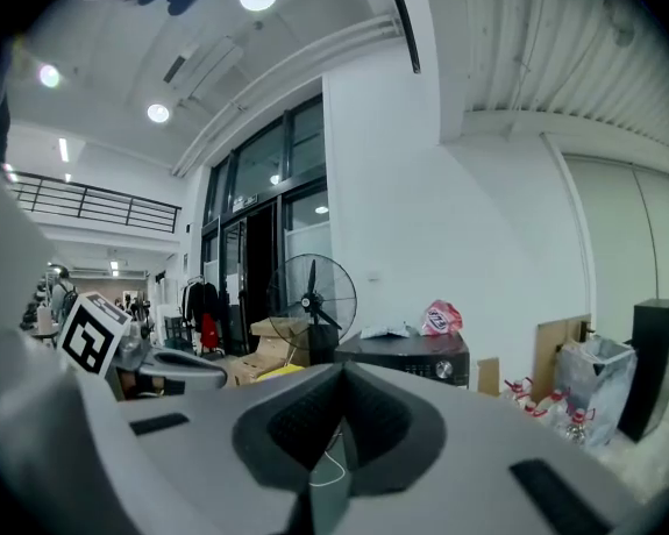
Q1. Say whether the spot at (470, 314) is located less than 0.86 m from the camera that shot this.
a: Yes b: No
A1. b

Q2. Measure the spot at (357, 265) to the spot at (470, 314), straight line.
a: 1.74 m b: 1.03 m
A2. b

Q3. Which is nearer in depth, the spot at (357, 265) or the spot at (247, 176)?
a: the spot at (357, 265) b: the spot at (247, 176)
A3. a

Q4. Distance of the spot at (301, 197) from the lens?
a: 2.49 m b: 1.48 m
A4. a

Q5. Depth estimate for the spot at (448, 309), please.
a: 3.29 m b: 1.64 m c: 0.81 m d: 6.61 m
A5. c

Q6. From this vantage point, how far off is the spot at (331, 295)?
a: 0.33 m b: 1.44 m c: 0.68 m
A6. b

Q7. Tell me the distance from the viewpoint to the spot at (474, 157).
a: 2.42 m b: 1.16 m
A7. b

